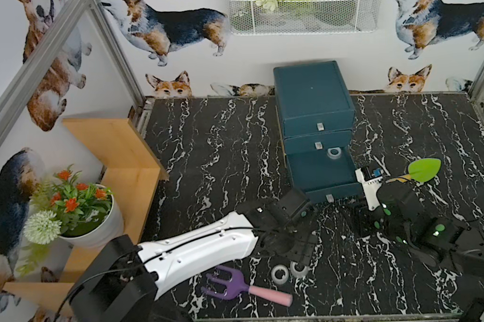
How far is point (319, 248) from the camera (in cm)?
89.7
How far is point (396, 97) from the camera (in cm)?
124.7
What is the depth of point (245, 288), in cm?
83.1
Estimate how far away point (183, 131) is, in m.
1.154
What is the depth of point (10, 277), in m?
0.684
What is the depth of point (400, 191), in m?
0.643
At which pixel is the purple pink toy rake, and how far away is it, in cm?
(237, 285), 84.1 cm
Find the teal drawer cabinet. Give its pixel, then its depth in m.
(315, 109), 0.893 m
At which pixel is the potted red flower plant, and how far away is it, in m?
(89, 215), 0.761 m
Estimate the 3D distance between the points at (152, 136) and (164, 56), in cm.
26.1
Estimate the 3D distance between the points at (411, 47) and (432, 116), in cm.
24.1
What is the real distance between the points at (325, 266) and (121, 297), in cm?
54.7
